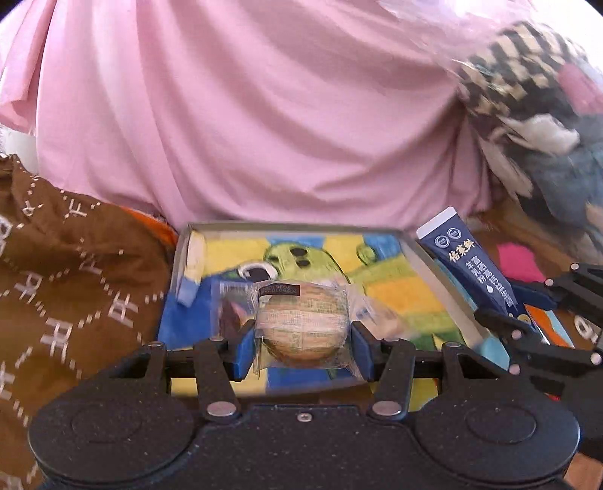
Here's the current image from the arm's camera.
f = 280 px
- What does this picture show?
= A black robot gripper holds a round, plastic-wrapped item in front of a tray with a colourful cartoon design, with fabrics and a blue packet around it.
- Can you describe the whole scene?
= A dark two-fingered gripper holds a round item in clear plastic packaging, and another black gripper at the right holds a dark blue packet with a white end. Behind them is a shallow tray with a bright green, yellow and blue cartoon picture. Pink cloth hangs at the back, brown patterned fabric lies on the left, and a clear plastic bag of textiles sits at the upper right.
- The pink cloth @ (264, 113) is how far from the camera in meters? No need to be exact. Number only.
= 0.36
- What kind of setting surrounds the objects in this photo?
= It is a cluttered space draped with fabrics.
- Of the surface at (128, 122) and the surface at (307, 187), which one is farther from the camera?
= surface at (307, 187)
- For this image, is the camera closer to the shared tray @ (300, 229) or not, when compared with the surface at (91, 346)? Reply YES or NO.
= NO.
